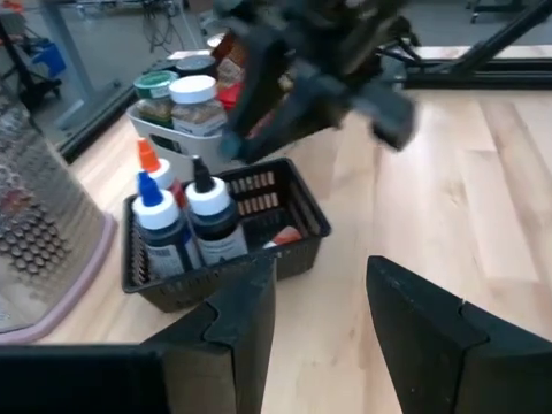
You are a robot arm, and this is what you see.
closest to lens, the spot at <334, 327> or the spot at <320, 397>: spot at <320, 397>
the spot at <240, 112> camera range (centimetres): 27.5
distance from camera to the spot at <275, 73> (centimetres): 27.7
